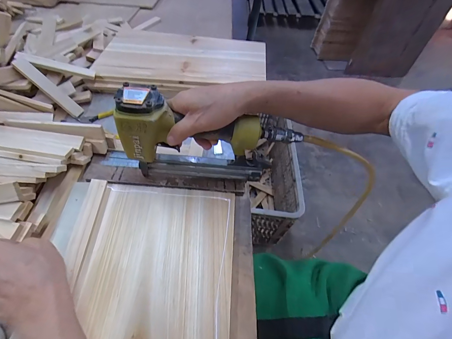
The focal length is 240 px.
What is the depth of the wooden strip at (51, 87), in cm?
52.3
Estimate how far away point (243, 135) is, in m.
0.332
